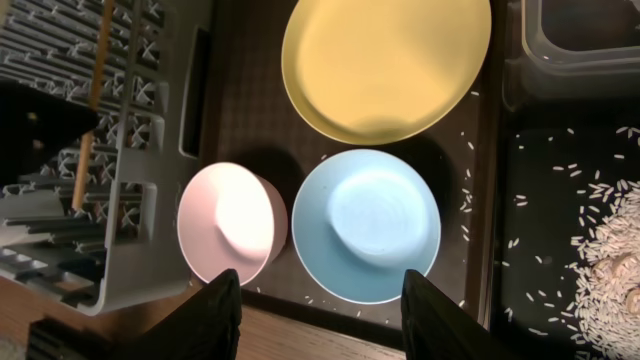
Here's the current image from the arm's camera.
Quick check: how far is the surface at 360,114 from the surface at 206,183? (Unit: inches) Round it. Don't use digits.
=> Seven inches
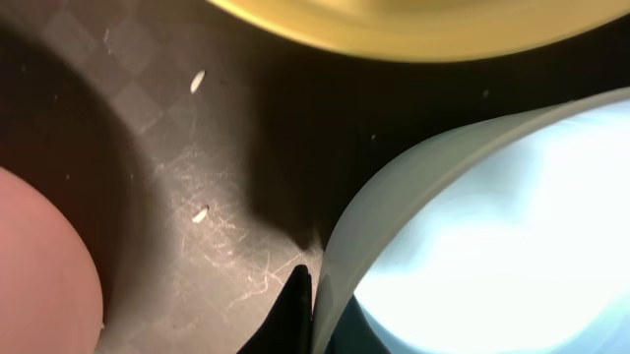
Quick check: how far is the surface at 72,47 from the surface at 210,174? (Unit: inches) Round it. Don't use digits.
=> Two inches
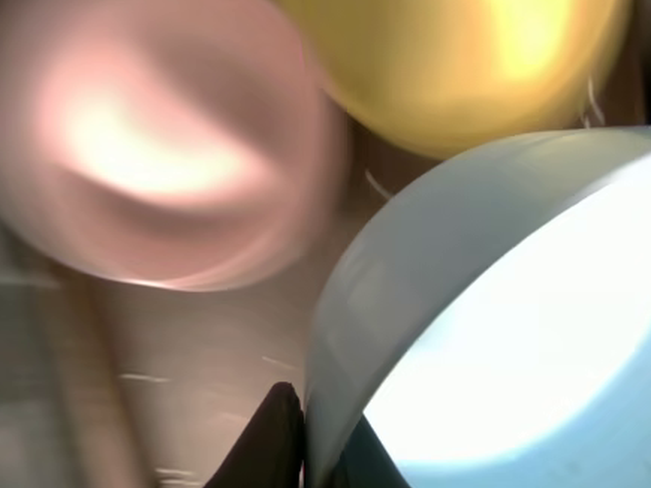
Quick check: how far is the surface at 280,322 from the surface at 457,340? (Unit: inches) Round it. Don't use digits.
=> Five inches
